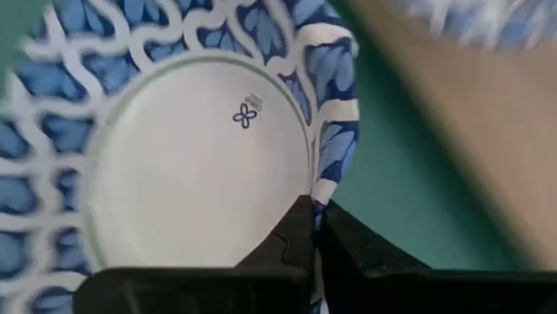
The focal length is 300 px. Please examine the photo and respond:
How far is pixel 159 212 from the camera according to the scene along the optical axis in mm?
150

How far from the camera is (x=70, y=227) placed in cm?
14.6

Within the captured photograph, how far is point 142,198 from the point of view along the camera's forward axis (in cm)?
15.2

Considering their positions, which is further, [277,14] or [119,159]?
[119,159]

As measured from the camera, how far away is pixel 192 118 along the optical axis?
0.16 m

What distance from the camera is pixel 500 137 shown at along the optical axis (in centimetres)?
19.4

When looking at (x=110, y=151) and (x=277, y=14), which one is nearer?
(x=277, y=14)

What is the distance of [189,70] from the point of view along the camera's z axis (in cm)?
15.9

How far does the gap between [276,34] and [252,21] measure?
0.052 ft

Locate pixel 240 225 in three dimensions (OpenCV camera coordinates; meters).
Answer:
(-0.019, 0.033, 0.144)

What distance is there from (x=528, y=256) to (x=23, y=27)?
35.3 cm

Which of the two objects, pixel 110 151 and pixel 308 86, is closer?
pixel 308 86

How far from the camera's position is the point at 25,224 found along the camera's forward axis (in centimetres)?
13.7

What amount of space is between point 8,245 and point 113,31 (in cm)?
11.0

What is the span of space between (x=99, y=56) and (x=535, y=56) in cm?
30.6

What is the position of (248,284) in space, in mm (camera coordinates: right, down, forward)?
(-3, 15, 34)

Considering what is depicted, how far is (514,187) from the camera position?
186 mm

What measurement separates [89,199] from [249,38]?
0.11m

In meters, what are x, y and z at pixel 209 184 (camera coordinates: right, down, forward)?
(-0.035, 0.014, 0.150)

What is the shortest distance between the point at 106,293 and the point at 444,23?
0.19m

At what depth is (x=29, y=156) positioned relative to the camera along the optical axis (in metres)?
0.14
